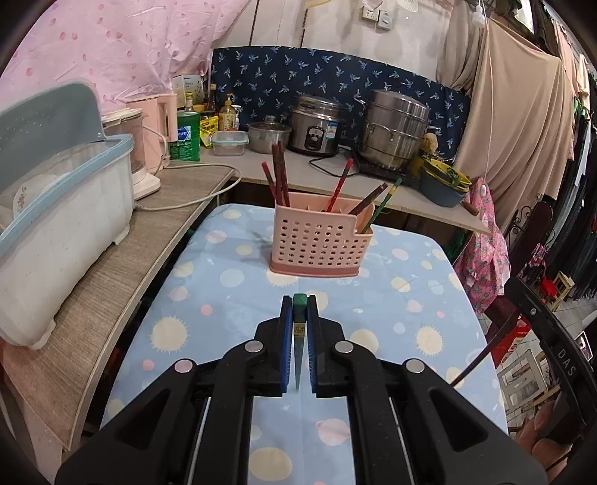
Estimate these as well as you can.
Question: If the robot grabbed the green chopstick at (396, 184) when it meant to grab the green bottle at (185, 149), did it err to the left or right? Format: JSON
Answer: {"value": "right"}

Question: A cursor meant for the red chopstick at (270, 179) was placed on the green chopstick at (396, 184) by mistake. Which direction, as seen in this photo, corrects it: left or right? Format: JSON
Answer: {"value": "left"}

